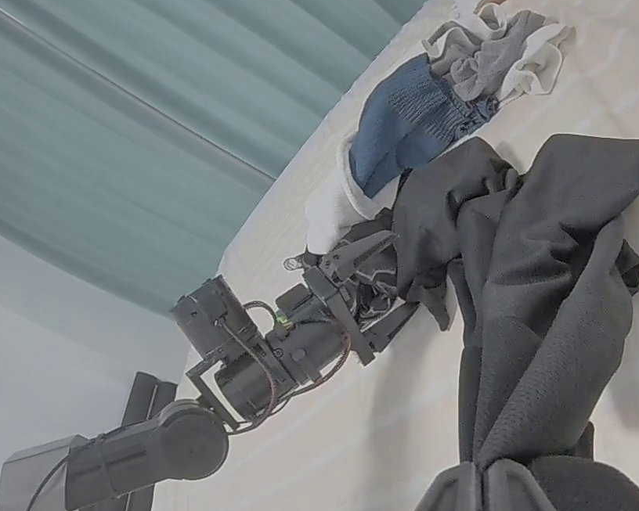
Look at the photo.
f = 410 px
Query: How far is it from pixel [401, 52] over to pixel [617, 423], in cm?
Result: 106.2 centimetres
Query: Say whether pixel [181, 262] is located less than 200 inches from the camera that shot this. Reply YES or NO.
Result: YES
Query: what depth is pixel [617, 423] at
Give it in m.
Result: 0.180 metres
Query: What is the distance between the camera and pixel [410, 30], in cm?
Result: 107.8 centimetres
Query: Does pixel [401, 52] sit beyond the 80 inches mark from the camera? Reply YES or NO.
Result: NO
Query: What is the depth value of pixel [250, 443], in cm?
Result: 71.4 centimetres
